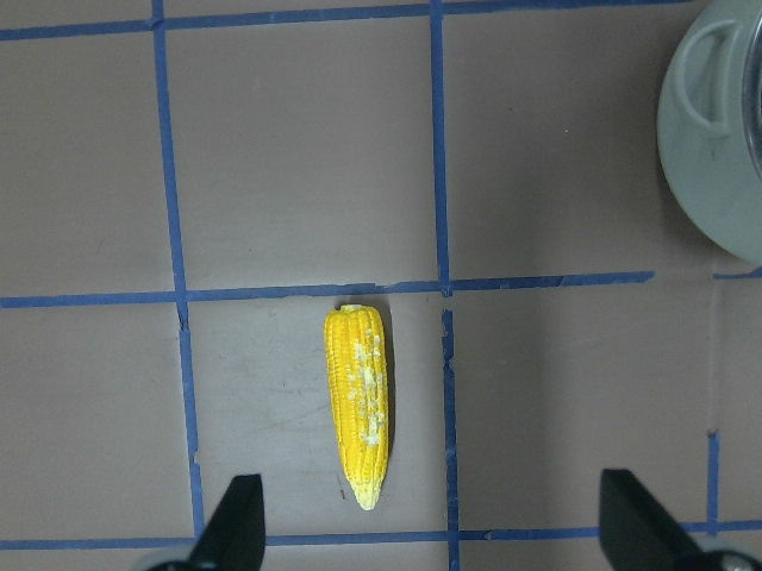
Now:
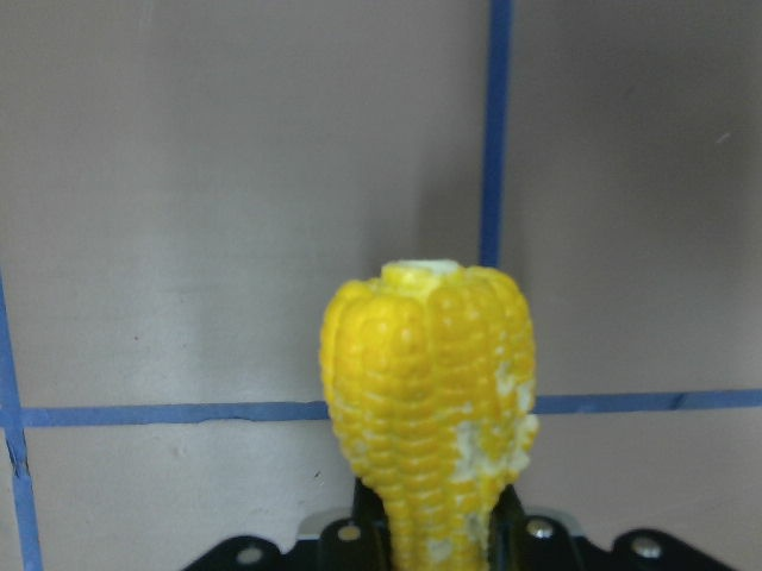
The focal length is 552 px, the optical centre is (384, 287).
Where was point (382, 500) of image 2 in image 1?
moved
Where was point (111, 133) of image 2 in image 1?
[239, 139]
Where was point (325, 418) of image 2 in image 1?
[353, 294]
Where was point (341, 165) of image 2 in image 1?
[358, 151]
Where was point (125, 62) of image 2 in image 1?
[247, 102]
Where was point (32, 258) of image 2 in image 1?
[196, 206]
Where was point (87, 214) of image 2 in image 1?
[226, 182]
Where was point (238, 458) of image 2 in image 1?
[304, 318]
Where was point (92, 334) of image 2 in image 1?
[226, 247]
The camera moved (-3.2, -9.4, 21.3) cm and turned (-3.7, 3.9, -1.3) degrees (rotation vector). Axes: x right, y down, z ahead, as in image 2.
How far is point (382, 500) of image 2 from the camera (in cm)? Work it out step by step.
Match in image 1: it moved, so can't triangulate
Depth: about 12.5 cm
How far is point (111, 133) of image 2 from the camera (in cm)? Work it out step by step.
Match in image 1: (239, 139)
Lens distortion: small
Without the rotation = (239, 139) rotated by (3.7, -3.9, 1.3) degrees = (199, 93)
Parallax in x = 199 - 111 = 88 px
Pixels from centre = 199 - 384 = -185 px
Depth = (focal length * move right - pixels from centre * move ahead) / parallax = (552 * (-3.2) - (-185) * 21.3) / 88 = (-1766.4 - (-3940.5)) / 88 = 2174.1 / 88 = 24.7 cm
